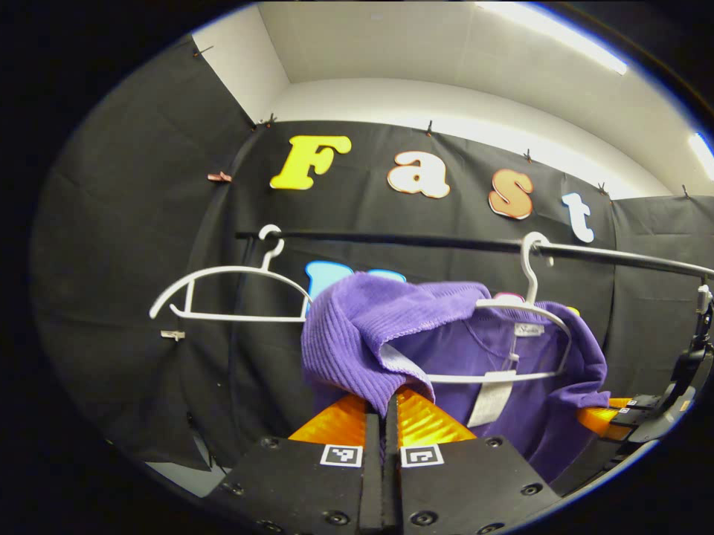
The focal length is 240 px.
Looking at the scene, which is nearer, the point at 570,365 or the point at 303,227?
the point at 570,365

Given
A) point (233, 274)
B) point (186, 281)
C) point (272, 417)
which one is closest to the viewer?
point (186, 281)

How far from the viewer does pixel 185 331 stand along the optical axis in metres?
0.729

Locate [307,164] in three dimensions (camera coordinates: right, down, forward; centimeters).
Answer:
(-21.9, -49.3, 90.9)

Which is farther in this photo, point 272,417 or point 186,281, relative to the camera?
point 272,417

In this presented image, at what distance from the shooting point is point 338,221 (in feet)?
2.665

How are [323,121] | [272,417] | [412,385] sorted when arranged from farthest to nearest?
[323,121]
[272,417]
[412,385]

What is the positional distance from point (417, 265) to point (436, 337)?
0.550 m

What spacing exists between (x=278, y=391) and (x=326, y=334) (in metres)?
0.740

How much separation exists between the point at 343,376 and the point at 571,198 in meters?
1.166

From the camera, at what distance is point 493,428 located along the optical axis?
18.8cm

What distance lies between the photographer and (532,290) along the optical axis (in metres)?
0.204

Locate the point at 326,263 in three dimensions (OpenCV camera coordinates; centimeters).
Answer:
(-10.0, -1.5, 76.4)

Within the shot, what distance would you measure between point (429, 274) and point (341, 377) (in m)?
0.659

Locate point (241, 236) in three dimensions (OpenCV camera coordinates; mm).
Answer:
(-252, -75, 469)

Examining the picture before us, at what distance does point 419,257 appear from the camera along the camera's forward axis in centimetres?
74.2

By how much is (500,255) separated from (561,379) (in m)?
0.613

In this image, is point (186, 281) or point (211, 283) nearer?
point (186, 281)

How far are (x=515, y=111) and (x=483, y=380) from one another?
219.3cm

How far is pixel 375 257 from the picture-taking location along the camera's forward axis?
2.488 feet

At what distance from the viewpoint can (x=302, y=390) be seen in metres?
0.667

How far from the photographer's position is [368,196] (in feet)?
2.715

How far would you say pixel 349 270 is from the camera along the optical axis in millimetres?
748
